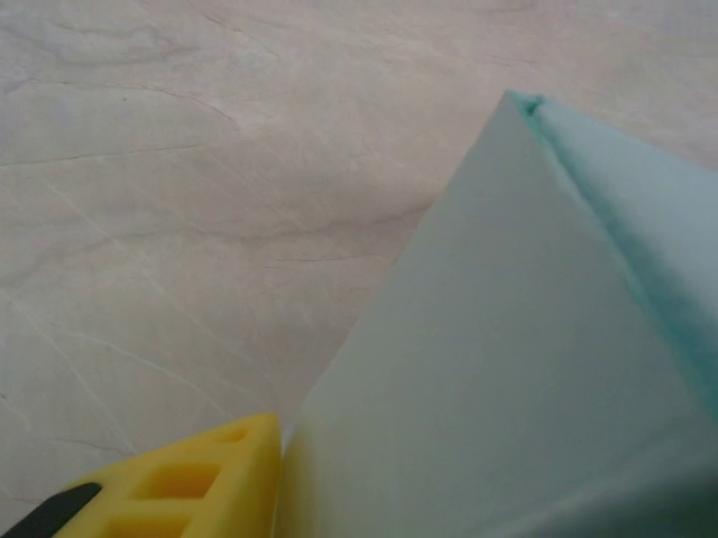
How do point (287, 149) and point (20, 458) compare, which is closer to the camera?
Of point (287, 149) and point (20, 458), the shallower in depth is point (20, 458).
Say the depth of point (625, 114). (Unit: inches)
Measured from the camera, point (625, 114) is 10.1in away.
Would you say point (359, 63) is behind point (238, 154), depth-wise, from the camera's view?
yes
